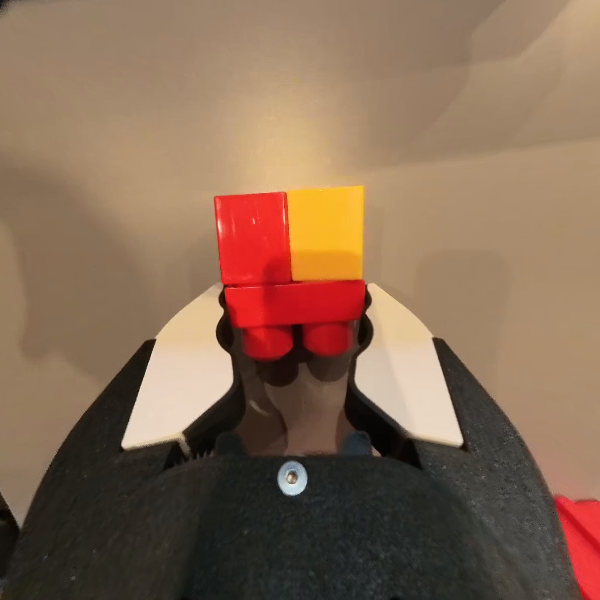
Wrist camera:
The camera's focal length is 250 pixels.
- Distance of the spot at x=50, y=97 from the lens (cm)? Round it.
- Around 12 cm.
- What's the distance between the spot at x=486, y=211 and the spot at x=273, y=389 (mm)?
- Around 164 mm.
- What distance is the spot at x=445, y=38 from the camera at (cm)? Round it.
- Around 12 cm.
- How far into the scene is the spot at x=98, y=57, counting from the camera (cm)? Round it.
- Around 12 cm.
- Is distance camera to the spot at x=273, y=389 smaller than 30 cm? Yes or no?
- Yes.
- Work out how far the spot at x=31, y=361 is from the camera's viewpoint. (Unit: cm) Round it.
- Around 16 cm.
